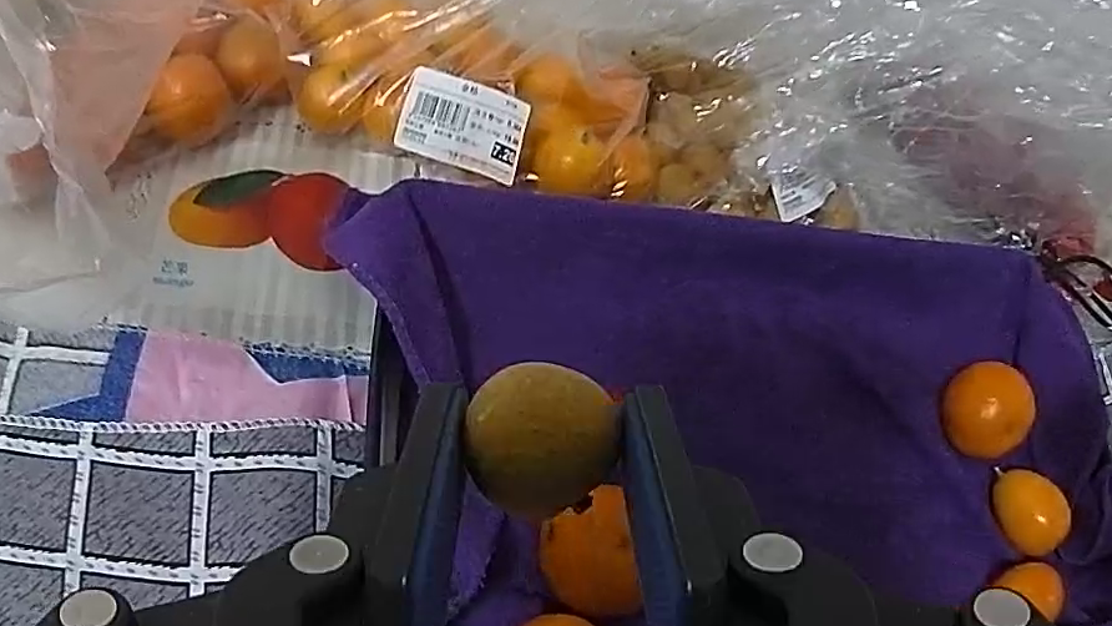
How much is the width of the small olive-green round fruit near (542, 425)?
That'd be about 2.4 cm.
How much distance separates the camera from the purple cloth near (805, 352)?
Roughly 31.1 cm.
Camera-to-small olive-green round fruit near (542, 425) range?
The camera is 11.2 cm from the small olive-green round fruit near (542, 425).
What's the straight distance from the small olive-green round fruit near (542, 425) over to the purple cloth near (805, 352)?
23.0 cm or so.
